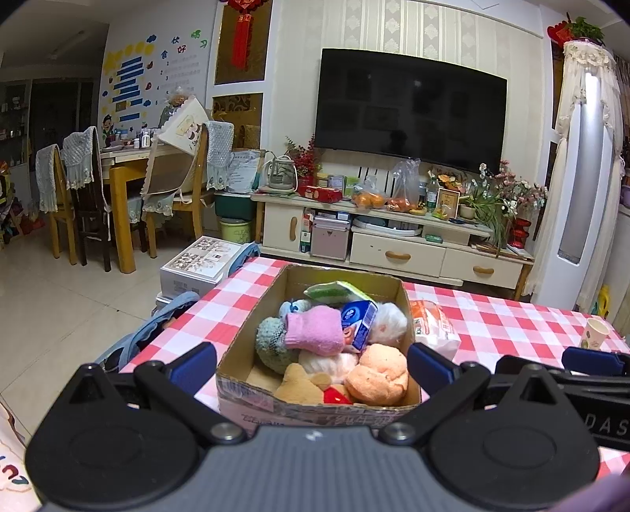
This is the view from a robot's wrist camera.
For the surface at <84, 326> and the teal knit ball @ <271, 346>, whose distance to the camera is larger? -> surface at <84, 326>
Of the orange plush @ <377, 374> and the blue bag @ <157, 327>, which one is farther from the camera? -> blue bag
Please report the distance between the lens and the white box @ <201, 264>. (Unit: centimeters) No need to be exact. Leave out the unit. -> 73
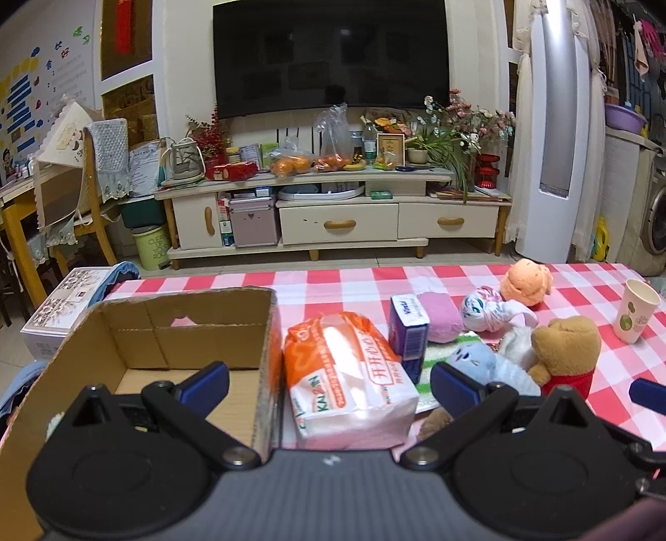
For the open cardboard box @ <178, 329> and the tall white air conditioner @ <553, 125>, whose distance to the camera is larger? -> tall white air conditioner
Of the surface at <540, 336> and the TV stand @ <333, 208>, which one is farther from the camera? -> TV stand @ <333, 208>
Please report the distance between the lens and the orange-and-white tissue pack @ <345, 383>. (Unit: centimeters) No need to be exact. Leave out the unit. -> 22
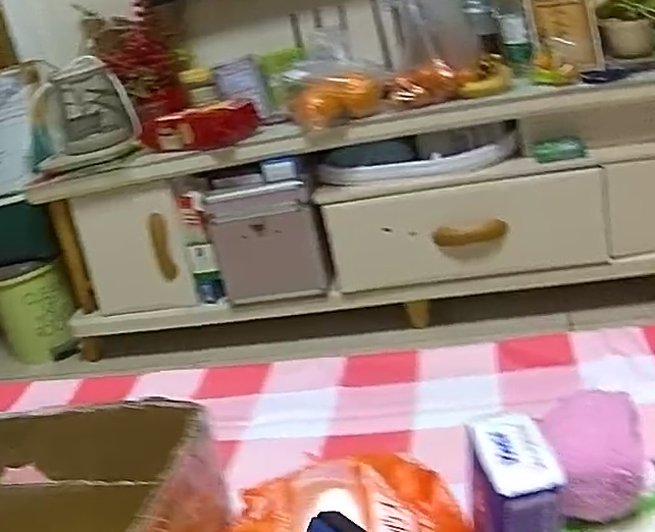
For the surface at <553, 117> and the purple carton @ <513, 498>, whose distance to the camera is larger? -> surface at <553, 117>
Of the surface at <120, 433> and the surface at <1, 263>, which one is farther from the camera? -> surface at <1, 263>
Please report the distance between the lens and the surface at <471, 25>. (Unit: centimeters) No need to be exact. Leave out the unit. -> 144
